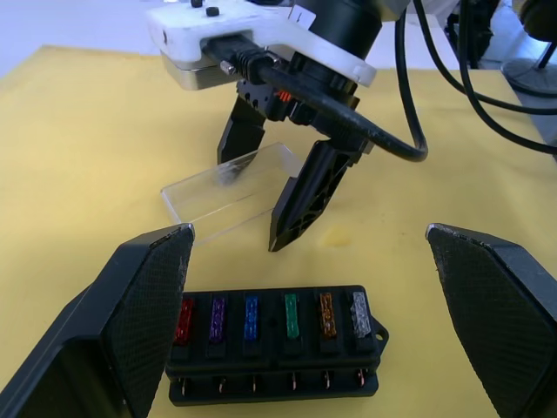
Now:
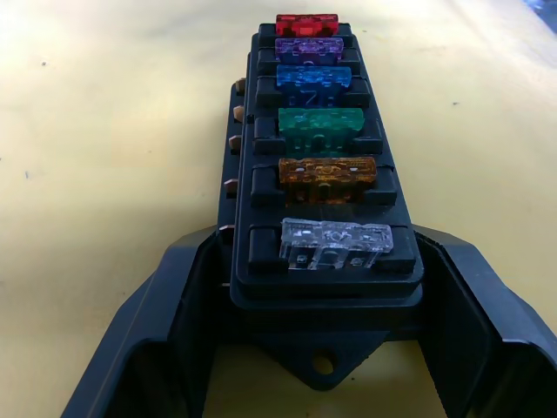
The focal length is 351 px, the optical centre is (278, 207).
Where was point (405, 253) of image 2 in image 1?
on the gripper
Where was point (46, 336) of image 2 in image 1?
out of view
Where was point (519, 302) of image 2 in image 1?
on the gripper
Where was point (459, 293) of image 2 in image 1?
on the gripper
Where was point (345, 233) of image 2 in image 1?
out of view
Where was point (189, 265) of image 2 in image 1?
on the gripper
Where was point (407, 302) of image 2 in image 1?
on the gripper
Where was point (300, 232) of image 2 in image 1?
out of view
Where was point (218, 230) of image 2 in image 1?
on the gripper
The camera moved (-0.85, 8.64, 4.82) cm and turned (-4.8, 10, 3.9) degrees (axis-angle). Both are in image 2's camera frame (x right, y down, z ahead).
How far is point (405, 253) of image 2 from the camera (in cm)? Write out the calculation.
Same point in image 1: it moves with the camera, so can't triangulate
Depth by eye ~ 6.7 cm
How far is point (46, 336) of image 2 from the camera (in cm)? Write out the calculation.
Same point in image 1: out of view, so can't triangulate
Depth by eye ~ 8.3 cm
